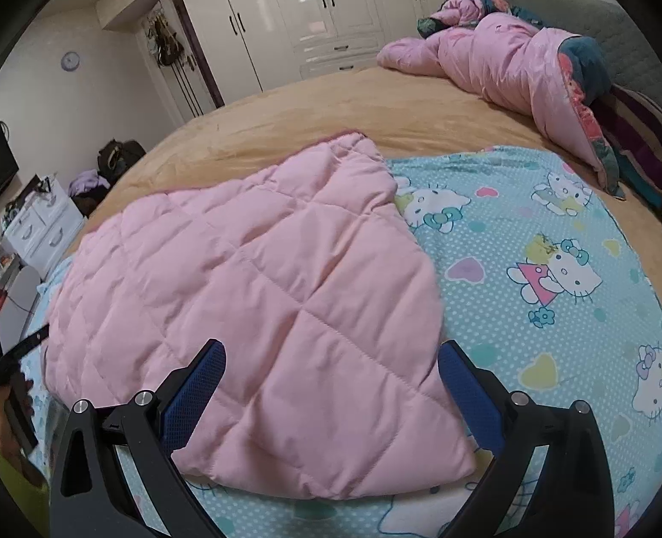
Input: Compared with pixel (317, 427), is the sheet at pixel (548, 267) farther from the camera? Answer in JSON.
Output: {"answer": true}
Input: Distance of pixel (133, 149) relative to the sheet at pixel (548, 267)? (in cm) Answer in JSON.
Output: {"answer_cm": 244}
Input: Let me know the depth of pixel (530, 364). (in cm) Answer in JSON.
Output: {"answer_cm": 14}
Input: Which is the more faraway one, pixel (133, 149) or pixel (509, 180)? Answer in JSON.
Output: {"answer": "pixel (133, 149)"}
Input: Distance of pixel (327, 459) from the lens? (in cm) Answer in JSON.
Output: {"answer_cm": 10}
